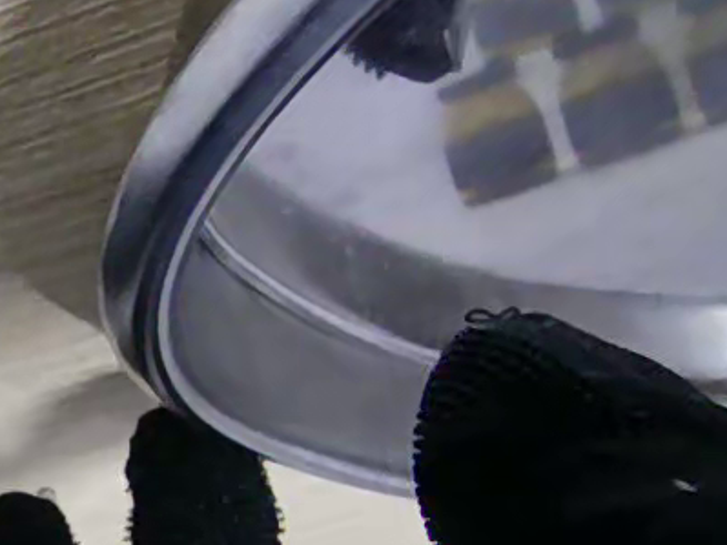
What's the distance to pixel (24,277) from the camera position? [cm] A rough figure will do.

About 11 cm

What's the distance to pixel (24,403) from the camera position? [cm] A rough figure will do.

About 14 cm

What's the distance to pixel (90,6) from the camera position? [cm] A rough figure will do.

About 8 cm

What's the distance to pixel (46,252) from the camera position? [cm] A rough figure will do.

About 11 cm

What's the distance to pixel (81,82) from the camera position? [cm] A rough figure will do.

About 9 cm

What's the distance to pixel (10,409) from the camera position? [cm] A rough figure will do.

About 14 cm

Give the 3D distance separating pixel (10,409) and pixel (24,277). [cm] A rough figure will do.

About 4 cm

